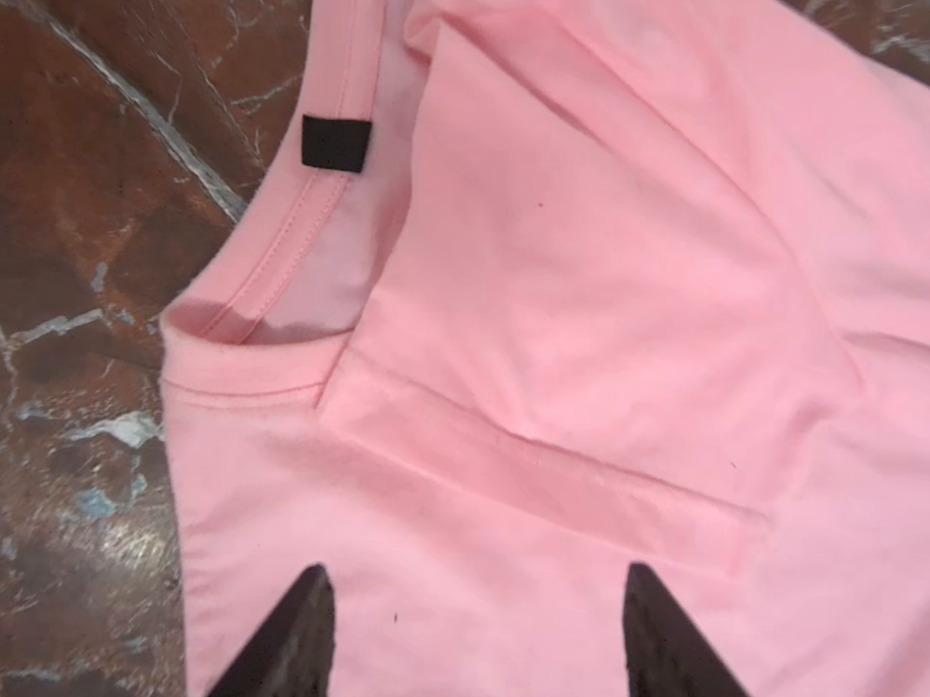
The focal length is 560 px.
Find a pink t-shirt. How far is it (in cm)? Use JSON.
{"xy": [693, 308], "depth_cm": 21.0}
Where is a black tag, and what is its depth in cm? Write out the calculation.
Pixel: (330, 137)
Endpoints: (301, 142), (367, 147)
Size in pixels = √((367 - 301)² + (147 - 142)²) = 66 px
Physical size ≈ 2.0 cm
Distance = focal length · physical size / size in pixels = 560 · 2.0 / 66 = 17.0 cm
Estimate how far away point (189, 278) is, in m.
0.177
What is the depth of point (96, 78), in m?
0.171
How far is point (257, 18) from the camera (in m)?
0.180
